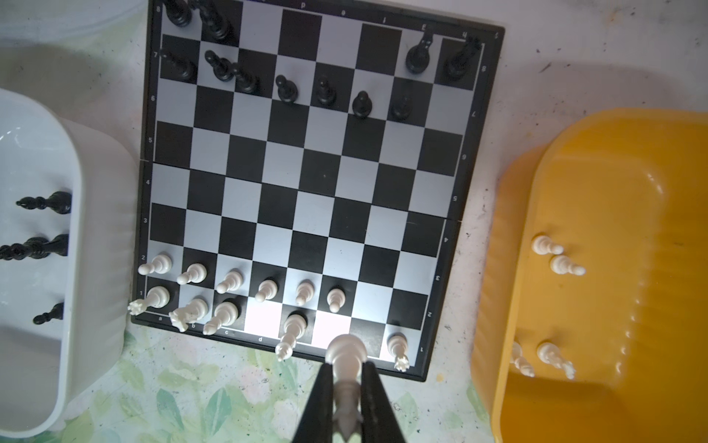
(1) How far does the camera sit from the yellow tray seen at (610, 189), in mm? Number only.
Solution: 213
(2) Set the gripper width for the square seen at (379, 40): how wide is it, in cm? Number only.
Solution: 3.1
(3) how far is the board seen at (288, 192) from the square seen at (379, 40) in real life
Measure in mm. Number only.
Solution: 134
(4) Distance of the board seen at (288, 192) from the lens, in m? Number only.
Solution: 0.212
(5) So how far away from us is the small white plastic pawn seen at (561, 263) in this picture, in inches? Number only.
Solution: 8.5
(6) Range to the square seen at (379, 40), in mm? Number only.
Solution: 194
